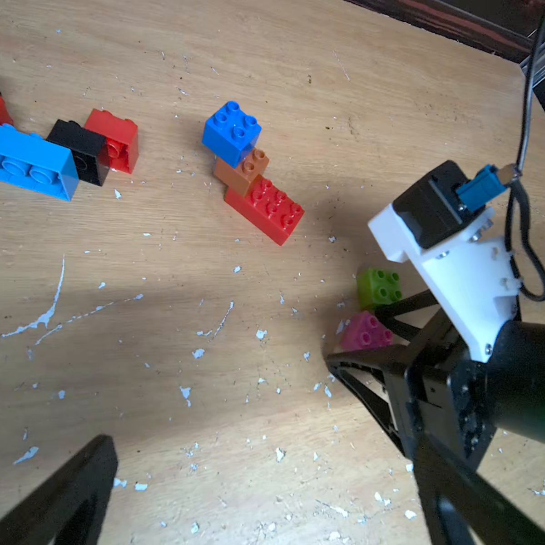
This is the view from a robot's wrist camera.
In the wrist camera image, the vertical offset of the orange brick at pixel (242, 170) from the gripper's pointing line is 5.0 cm up.
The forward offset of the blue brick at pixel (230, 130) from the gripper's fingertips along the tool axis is 17.9 cm.
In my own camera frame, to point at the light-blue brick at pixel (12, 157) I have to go up.
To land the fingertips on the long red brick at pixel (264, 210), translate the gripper 0.7 cm to the right, 1.8 cm up and 18.9 cm forward.
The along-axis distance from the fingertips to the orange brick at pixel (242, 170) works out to 18.2 cm.
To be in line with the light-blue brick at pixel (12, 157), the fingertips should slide 15.2 cm to the left.
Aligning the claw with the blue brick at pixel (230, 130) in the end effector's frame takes 1.9 cm to the left and 7.6 cm up.
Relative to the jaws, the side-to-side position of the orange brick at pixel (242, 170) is 1.1 cm to the left.
